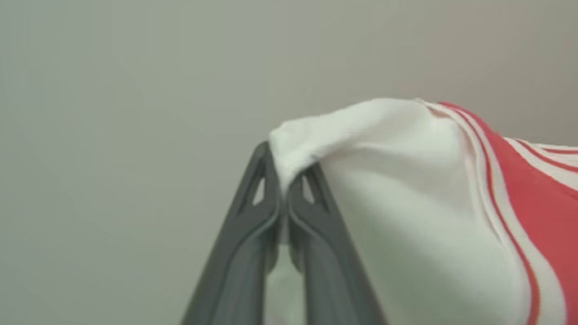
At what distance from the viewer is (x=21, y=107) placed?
31.2cm

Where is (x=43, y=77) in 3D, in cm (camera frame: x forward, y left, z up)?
(30.2, 19.7, 6.8)

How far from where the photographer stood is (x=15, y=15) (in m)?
0.28

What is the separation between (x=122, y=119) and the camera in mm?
326

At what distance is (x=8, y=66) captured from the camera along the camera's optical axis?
296 mm

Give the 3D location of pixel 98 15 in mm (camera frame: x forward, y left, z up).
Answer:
(291, 148, 114)

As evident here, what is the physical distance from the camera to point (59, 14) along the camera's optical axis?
0.942 ft

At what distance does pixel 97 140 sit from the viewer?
0.33m

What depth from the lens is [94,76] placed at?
0.31 m

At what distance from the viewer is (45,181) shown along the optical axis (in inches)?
13.11

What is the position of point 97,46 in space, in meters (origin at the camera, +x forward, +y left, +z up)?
(0.299, 0.152, 0.092)

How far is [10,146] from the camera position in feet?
1.04

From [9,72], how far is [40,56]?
0.03m
